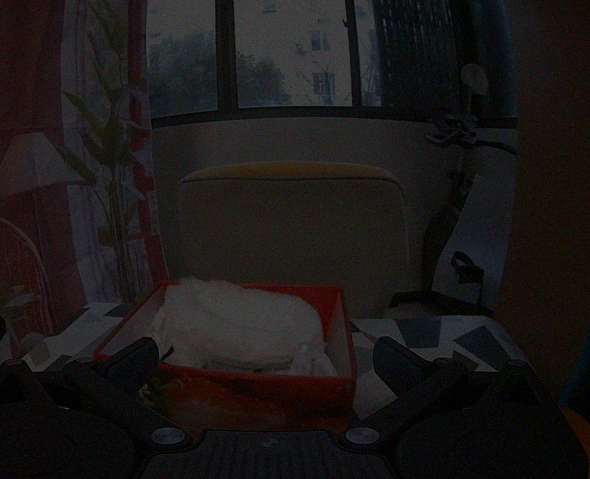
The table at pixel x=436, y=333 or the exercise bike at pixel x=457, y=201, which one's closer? table
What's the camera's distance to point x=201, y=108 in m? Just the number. 1.83
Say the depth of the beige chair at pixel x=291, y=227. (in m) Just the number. 0.58
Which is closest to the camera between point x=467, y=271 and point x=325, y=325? point x=325, y=325
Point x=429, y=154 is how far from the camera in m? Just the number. 1.78
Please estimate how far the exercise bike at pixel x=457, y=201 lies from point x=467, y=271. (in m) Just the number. 0.52
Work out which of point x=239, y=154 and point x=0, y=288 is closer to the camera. point x=0, y=288
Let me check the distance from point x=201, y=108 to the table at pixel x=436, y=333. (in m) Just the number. 1.77
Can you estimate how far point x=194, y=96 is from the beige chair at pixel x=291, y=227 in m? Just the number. 1.61
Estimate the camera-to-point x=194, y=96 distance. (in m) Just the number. 1.80
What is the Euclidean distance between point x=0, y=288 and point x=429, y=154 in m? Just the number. 1.99
